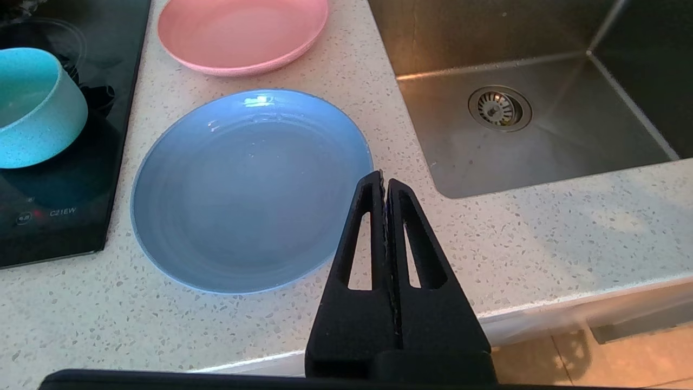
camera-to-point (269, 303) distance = 10.2 in
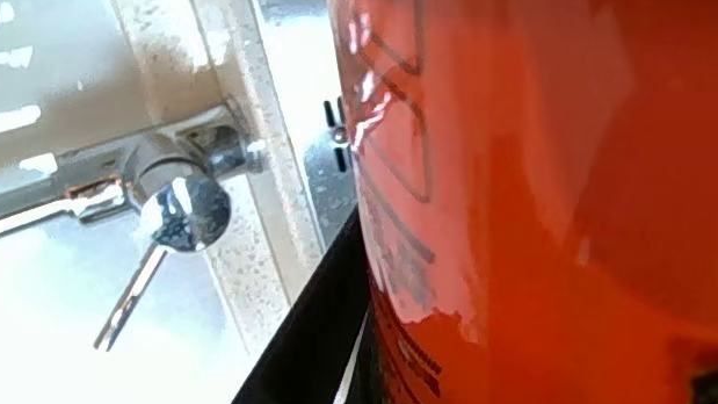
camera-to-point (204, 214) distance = 17.7 in
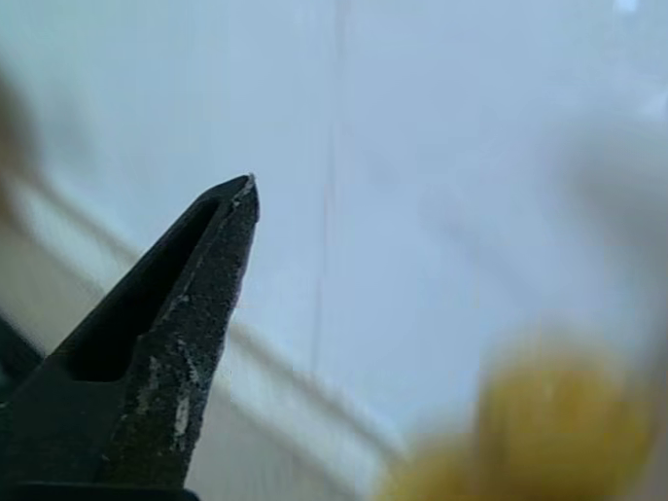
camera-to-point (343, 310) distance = 11.1 in
